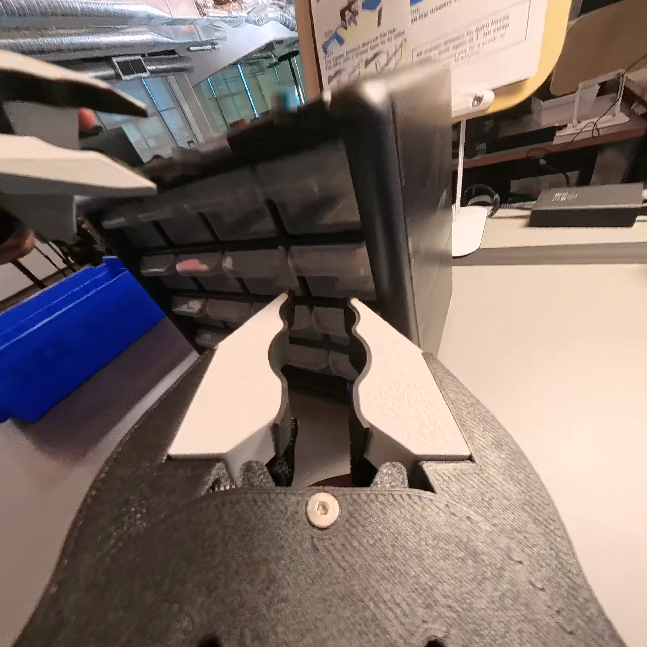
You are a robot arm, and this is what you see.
Prompt: Find the distance between the surface at 596,436 and the camera. Roughly is fine.
Response: 18 cm.

Prompt: Between the surface at 347,520 and the surface at 384,310, which is nearer the lens?
Response: The surface at 347,520.

Prompt: Between the surface at 384,310 and the surface at 474,308, how far is it? Roughly is fine.
Response: 19 cm.

Prompt: If you measured from the camera, would the surface at 6,303 or the surface at 578,166 be closer?
Response: The surface at 578,166.

Prompt: Is the surface at 640,99 or the surface at 474,308 the nearer one?
Response: The surface at 474,308.

Prompt: distance from the surface at 6,303 to the surface at 640,99? Roughly is fine.
Response: 798 cm.

Prompt: Length of the straight line joining the surface at 578,166 and the surface at 596,436? Roughly is fine.
Response: 158 cm.

